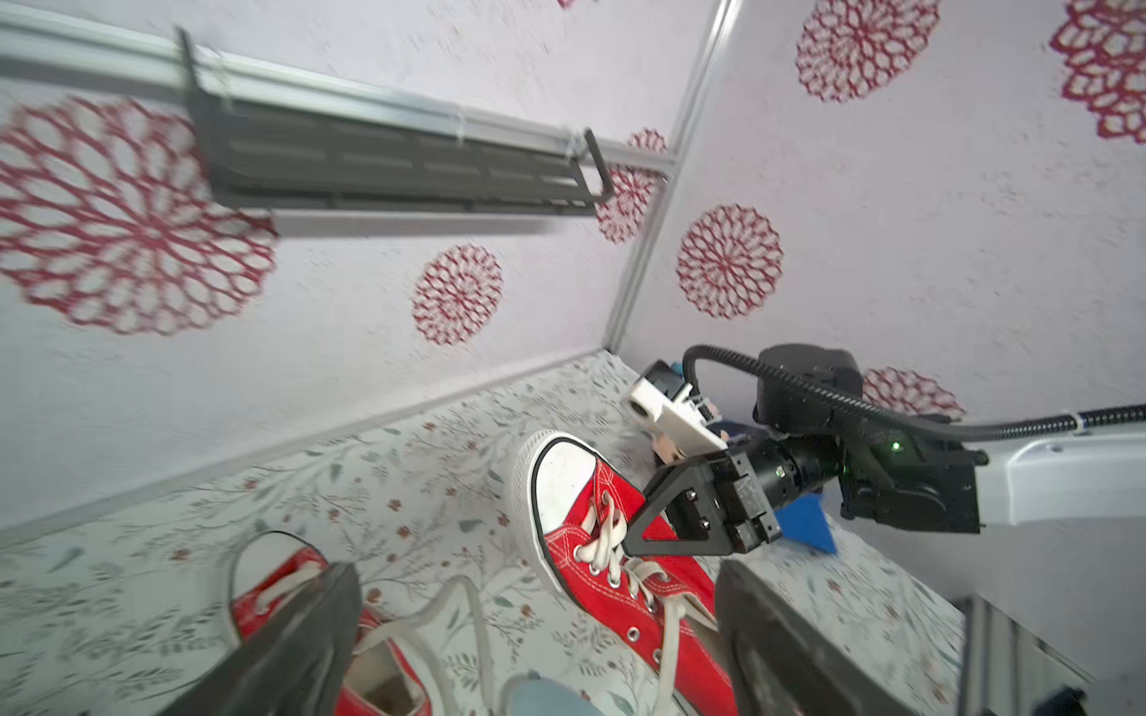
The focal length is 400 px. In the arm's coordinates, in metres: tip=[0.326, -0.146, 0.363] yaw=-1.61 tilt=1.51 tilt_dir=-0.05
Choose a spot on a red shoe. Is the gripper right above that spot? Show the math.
Red shoe: at (650, 598)
Spot straight below the gripper: below the image
Gap right in the image ~ 0.097 m
Gap up in the image ~ 0.085 m
Image right, in the arm's axes = (cos(yaw), sin(yaw)) = (cos(-1.61), sin(-1.61)) = (-0.039, -0.999)
Image up, in the arm's axes = (-sin(yaw), cos(yaw)) = (0.999, -0.039)
Move = gap right * image right + gap up * image up = 0.097 * (-0.039, -0.999) + 0.085 * (0.999, -0.039) = (0.081, -0.100) m
Target = tip + move = (0.326, -0.146) + (0.081, -0.100) = (0.407, -0.246) m
Distance to move = sqrt(0.081**2 + (-0.100)**2) = 0.129 m
Lined up (within 0.02 m)? 0.129 >= 0.02, so no
